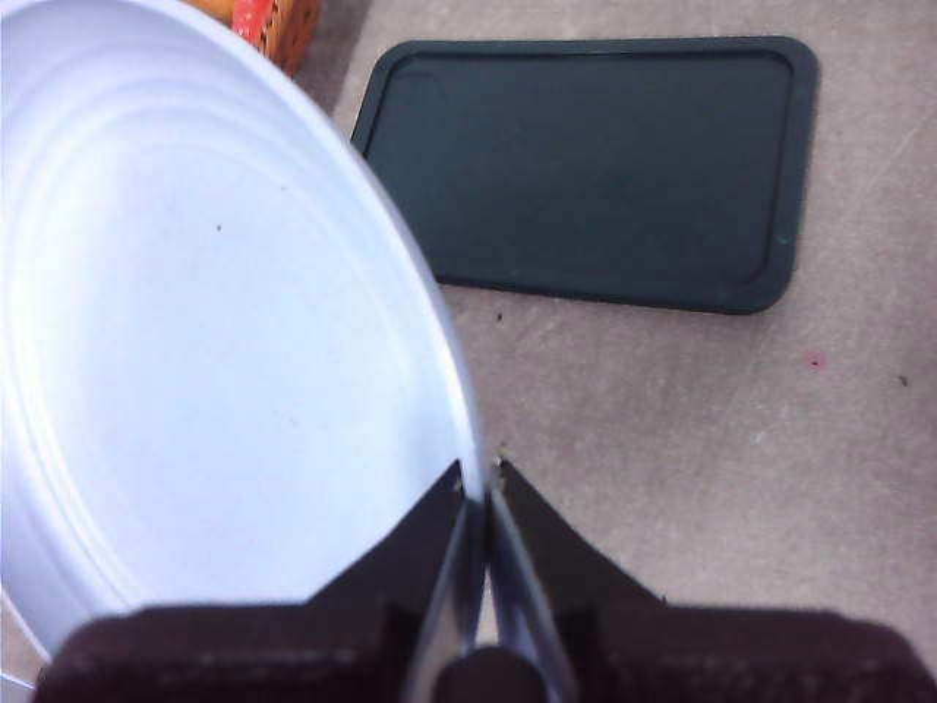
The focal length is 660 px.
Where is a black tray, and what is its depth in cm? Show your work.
Position in the image: (622, 172)
Edge pixels: (353, 136), (802, 179)
Apparent size = √((802 - 353)² + (179 - 136)²) = 451 px
Physical size ≈ 26.5 cm
Distance from the camera = focal length · physical size / apparent size = 660 · 26.5 / 451 = 38.8 cm
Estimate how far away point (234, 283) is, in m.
0.16
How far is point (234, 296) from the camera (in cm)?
16.5
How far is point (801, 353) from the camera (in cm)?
31.6
